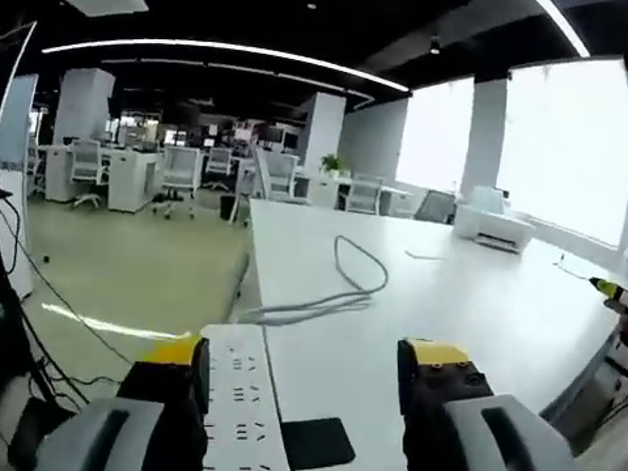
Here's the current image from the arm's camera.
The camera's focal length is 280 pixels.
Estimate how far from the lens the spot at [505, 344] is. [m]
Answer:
The spot at [505, 344] sits about 0.351 metres away.
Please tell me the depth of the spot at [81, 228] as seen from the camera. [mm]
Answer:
Around 2072 millimetres.
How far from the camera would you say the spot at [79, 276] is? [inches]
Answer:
It's 53.8 inches away.
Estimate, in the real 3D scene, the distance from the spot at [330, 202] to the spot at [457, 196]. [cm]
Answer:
Close to 169.6 centimetres.
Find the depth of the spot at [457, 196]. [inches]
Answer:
About 127.7 inches from the camera.
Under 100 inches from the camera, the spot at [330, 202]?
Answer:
no
